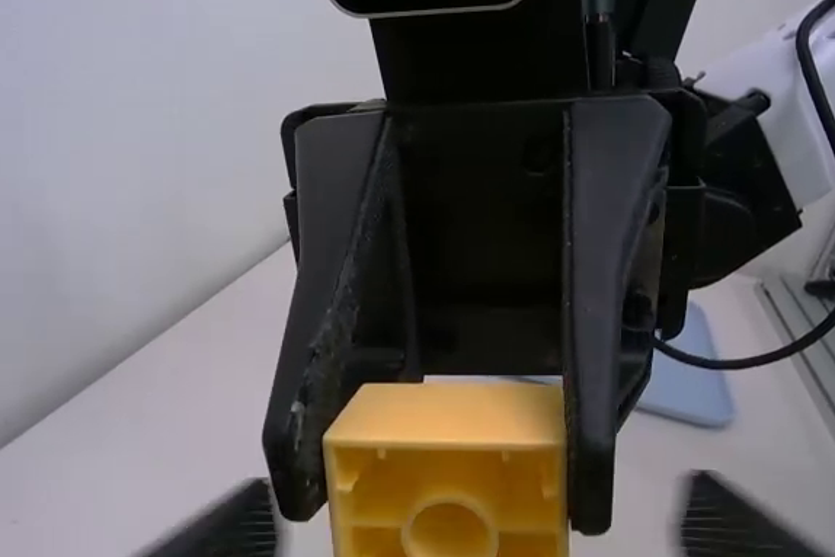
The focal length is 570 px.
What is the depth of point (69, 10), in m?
0.403
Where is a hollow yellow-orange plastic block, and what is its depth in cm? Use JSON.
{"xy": [437, 418], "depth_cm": 7.8}
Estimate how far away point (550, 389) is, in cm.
8.4
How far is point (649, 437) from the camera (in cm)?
53.2
